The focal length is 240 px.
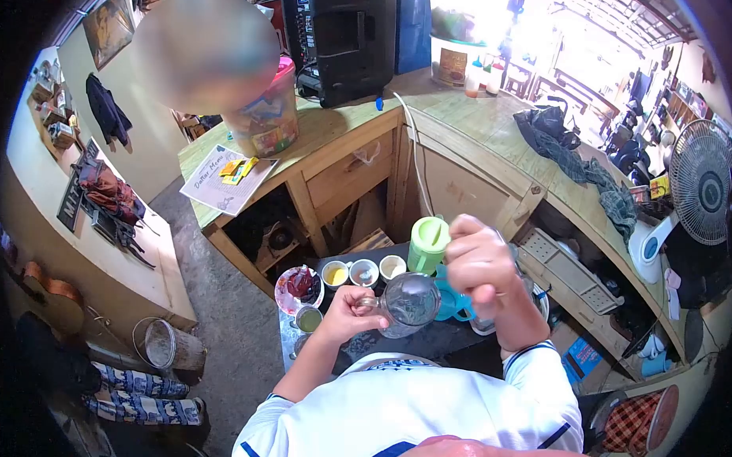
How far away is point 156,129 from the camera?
6.306ft

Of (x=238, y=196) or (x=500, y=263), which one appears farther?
(x=238, y=196)

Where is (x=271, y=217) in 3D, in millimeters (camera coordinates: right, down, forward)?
(-383, -43, 935)

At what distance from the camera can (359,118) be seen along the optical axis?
2.485ft

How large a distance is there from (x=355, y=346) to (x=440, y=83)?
1106 mm

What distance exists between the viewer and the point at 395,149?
985 mm

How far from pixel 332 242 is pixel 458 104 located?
797 mm

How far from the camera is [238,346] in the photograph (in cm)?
136.3

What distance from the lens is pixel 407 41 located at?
0.884 metres

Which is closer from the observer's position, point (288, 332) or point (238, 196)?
point (238, 196)

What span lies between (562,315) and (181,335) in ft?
7.882

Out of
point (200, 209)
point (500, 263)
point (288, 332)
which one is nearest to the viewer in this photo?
point (500, 263)

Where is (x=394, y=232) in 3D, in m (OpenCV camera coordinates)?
(0.168, 0.022, 1.441)

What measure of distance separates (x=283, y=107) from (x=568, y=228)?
3.912 ft

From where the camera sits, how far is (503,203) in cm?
75.2

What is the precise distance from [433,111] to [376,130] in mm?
219

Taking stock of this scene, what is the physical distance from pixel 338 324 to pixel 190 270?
202.1cm

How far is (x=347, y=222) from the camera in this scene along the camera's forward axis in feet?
3.648

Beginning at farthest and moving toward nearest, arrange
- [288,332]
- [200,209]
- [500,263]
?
1. [288,332]
2. [200,209]
3. [500,263]

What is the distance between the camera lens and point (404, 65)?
3.086ft

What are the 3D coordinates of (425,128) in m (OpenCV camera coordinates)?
(0.220, -0.370, 0.830)

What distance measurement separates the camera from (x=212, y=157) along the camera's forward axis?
2.252ft
